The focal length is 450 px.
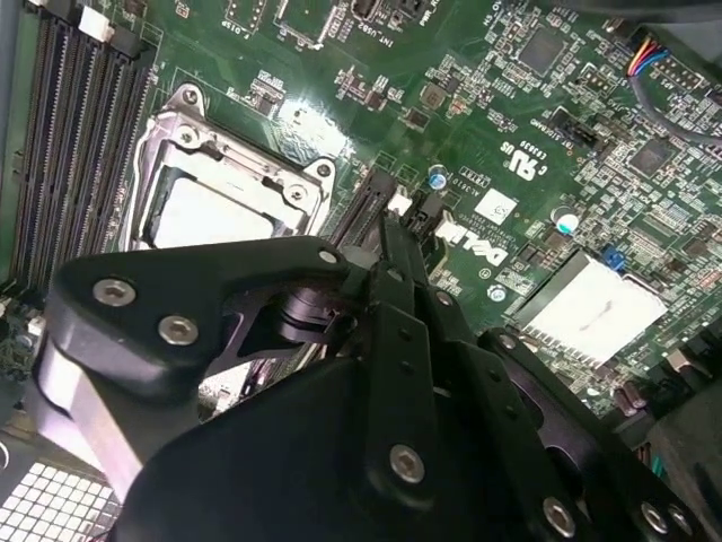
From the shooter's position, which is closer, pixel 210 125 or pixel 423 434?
pixel 423 434

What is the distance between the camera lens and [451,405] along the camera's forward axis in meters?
0.09

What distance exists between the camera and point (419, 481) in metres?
0.06

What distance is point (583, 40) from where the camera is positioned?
14.5 centimetres

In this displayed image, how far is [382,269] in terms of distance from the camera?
124mm

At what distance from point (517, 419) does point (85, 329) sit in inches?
2.96

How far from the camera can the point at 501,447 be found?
2.92 inches

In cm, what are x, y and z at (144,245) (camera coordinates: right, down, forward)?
(-9.4, -1.0, 19.4)

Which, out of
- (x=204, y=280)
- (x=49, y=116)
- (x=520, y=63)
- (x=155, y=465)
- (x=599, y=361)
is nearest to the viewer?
(x=155, y=465)

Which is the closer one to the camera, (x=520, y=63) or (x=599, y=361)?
(x=520, y=63)

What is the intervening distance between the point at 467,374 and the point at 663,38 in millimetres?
133

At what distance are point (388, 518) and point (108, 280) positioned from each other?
0.06 m

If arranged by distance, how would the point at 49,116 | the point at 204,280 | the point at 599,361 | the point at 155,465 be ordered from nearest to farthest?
1. the point at 155,465
2. the point at 204,280
3. the point at 49,116
4. the point at 599,361

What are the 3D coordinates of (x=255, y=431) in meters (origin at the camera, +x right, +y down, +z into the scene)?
(-0.015, 0.024, 0.064)

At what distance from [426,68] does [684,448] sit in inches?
7.36

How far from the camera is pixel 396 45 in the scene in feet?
0.49

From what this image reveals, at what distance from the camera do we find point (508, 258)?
0.627 ft

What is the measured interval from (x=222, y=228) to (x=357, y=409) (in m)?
0.13

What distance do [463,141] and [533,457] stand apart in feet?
0.40

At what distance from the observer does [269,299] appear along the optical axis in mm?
109

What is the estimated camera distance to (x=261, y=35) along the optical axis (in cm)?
15.2

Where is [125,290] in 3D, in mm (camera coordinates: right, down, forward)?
(-38, 4, 73)

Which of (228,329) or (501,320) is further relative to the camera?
(501,320)
